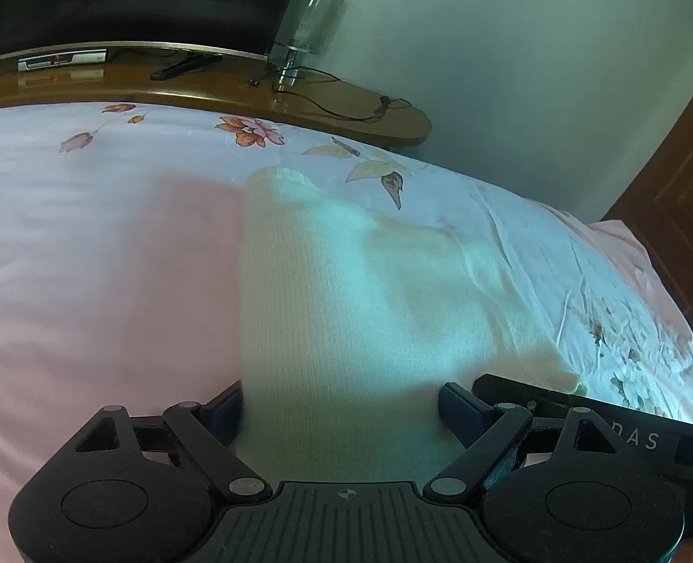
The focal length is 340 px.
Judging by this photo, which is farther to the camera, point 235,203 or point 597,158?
point 597,158

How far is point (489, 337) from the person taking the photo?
6.88 inches

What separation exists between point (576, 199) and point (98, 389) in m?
1.847

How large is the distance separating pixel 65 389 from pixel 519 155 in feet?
4.840

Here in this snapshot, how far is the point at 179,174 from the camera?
0.753ft

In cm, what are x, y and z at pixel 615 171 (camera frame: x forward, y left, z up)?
(127.6, -134.9, 58.4)

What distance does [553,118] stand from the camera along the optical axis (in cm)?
107.5

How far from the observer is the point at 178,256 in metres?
0.181

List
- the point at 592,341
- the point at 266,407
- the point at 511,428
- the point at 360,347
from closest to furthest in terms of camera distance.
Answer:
the point at 511,428 < the point at 266,407 < the point at 360,347 < the point at 592,341

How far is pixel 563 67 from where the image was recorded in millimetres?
907

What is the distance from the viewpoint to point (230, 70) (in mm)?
674

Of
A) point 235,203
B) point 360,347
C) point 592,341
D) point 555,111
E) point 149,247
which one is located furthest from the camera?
point 555,111

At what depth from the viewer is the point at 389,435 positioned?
4.76 inches

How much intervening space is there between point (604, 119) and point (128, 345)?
1.717m

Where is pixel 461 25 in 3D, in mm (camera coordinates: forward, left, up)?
(809, -354, 813)

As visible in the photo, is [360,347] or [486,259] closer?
[360,347]

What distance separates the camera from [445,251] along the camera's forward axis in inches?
8.68

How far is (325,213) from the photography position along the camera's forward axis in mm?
185

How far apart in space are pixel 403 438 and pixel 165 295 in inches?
5.30

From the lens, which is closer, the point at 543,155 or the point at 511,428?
the point at 511,428

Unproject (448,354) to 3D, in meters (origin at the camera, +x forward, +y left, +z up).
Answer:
(0.156, -0.049, -0.034)

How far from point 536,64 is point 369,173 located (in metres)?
1.108

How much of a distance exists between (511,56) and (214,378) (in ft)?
4.182
